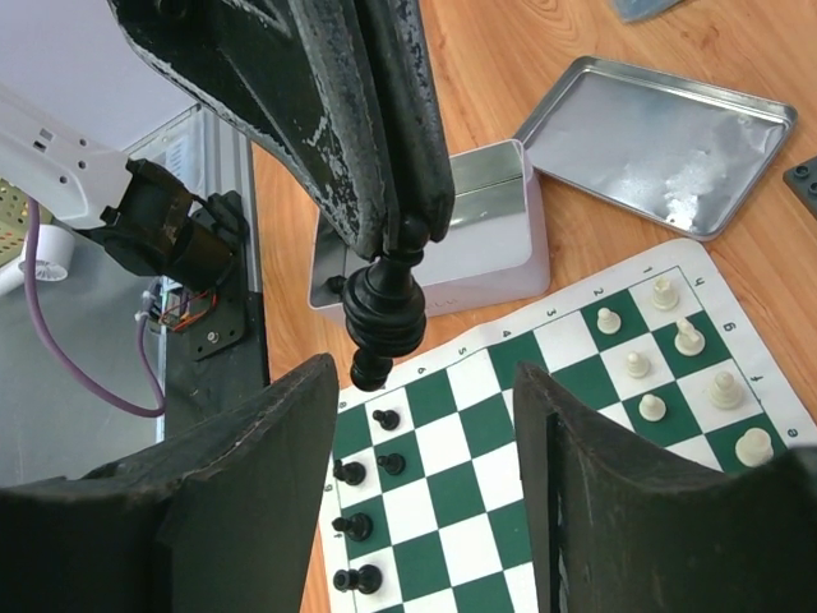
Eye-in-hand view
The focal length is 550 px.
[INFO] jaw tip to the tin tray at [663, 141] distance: 36.0 centimetres.
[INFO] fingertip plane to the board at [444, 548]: 2.7 centimetres.
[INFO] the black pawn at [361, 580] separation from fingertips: 28.5 centimetres.
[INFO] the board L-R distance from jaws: Right 0.6 centimetres.
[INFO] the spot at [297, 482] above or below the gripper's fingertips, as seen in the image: Below.
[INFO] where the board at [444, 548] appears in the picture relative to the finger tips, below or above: Below.
